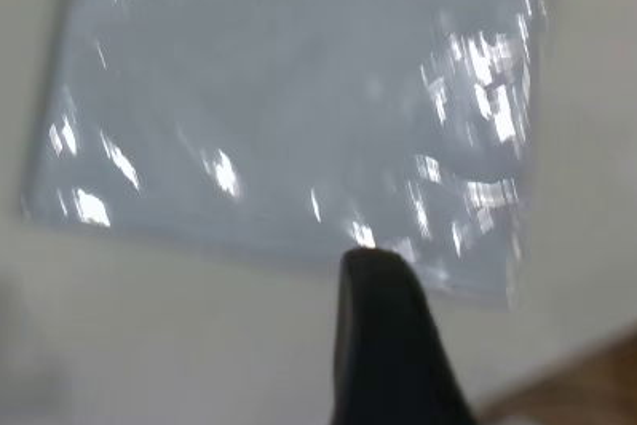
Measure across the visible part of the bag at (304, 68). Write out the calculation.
Real size ≈ 31.8 cm
Edge pixels: (55, 24), (534, 109)
Size in the image = sqrt((534 - 55)^2 + (109 - 24)^2) = 486 px
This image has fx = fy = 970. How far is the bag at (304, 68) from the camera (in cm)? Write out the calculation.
Depth = focal length * real size / size in the image = 970 * 31.8 / 486 = 63.5 cm
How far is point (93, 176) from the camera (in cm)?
56.7
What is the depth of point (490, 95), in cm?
63.6
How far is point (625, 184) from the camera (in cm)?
65.9
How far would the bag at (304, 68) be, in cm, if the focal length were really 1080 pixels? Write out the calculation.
Depth = focal length * real size / size in the image = 1080 * 31.8 / 486 = 70.7 cm
